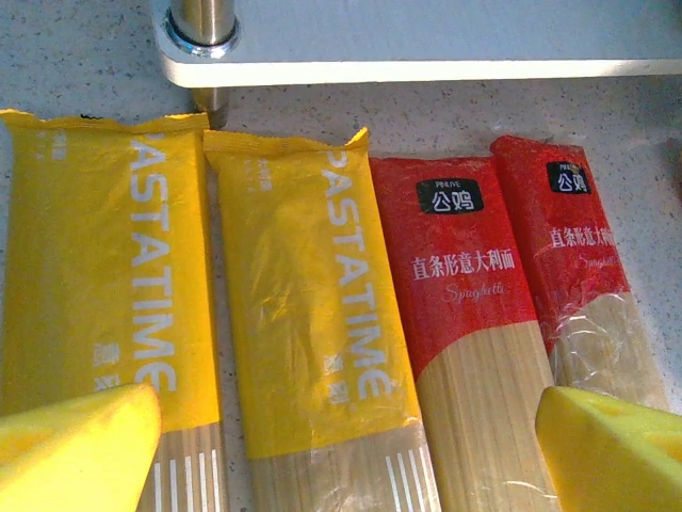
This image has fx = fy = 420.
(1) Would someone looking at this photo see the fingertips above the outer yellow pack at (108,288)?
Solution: no
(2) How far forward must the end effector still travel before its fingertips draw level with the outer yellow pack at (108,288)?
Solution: about 7.7 cm
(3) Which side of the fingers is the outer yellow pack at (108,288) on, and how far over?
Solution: left by 10.0 cm
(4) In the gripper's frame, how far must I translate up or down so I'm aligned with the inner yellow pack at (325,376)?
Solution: down by 6.2 cm
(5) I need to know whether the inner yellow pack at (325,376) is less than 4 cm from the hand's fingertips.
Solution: no
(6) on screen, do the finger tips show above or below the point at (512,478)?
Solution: above
